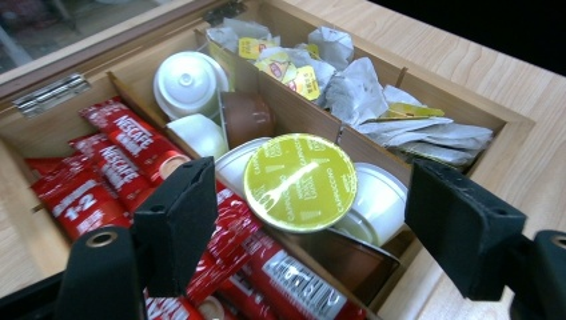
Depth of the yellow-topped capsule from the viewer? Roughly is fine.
From the viewpoint of this photo, the yellow-topped capsule is 13 cm away.
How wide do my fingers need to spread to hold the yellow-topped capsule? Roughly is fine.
To grasp the yellow-topped capsule, the gripper must open about 5 cm.
